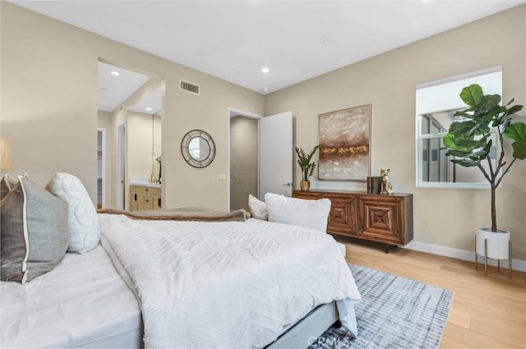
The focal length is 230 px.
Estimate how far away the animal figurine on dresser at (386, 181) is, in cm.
327.0
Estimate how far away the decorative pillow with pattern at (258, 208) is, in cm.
208.0
